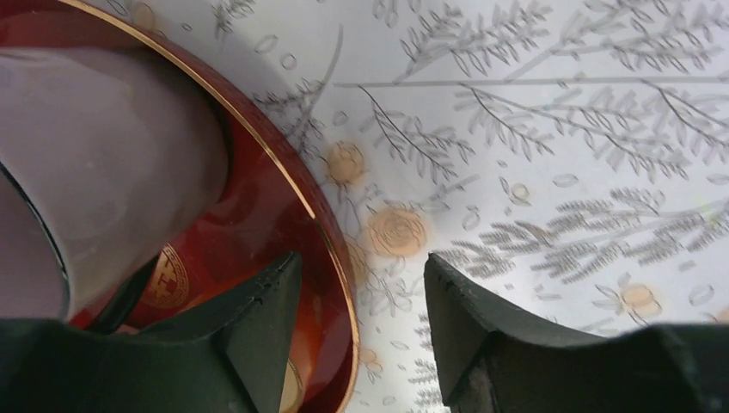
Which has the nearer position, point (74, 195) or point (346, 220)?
point (74, 195)

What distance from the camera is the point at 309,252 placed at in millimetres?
185

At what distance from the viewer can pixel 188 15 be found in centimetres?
15.1

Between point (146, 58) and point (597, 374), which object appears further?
point (146, 58)

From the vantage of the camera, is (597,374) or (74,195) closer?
(597,374)

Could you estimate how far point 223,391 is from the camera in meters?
0.07

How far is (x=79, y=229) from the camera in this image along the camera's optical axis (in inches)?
4.00

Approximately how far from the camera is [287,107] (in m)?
0.16

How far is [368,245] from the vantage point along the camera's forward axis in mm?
180

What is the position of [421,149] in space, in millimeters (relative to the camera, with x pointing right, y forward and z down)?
(22, 150, -25)

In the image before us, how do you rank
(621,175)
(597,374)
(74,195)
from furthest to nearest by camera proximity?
(621,175) → (74,195) → (597,374)

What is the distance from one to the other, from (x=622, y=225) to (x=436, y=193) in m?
0.07

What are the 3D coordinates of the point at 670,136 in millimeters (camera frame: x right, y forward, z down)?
(103, 124, -25)

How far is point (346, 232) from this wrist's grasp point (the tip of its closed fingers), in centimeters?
3.3

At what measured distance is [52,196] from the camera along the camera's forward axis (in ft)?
0.31

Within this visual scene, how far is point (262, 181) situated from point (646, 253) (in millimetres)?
165

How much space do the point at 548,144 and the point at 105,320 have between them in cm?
20.6

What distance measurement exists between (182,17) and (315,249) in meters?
0.12

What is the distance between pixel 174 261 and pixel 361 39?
0.17 m

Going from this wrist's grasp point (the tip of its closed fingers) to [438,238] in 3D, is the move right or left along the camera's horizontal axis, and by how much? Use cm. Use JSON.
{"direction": "right", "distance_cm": 3.5}

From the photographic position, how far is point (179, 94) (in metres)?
0.14

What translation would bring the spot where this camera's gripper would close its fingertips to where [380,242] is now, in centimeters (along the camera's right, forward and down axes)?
(0.9, 2.8, -0.4)

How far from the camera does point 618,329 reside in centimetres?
16.3

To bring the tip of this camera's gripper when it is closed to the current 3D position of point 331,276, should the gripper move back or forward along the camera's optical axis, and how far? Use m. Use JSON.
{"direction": "forward", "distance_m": 0.037}

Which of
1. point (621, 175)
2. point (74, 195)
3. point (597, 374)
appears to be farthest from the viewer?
point (621, 175)

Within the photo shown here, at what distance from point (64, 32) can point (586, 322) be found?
270mm

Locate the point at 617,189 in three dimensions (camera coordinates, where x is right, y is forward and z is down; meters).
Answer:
(0.093, 0.136, -0.008)
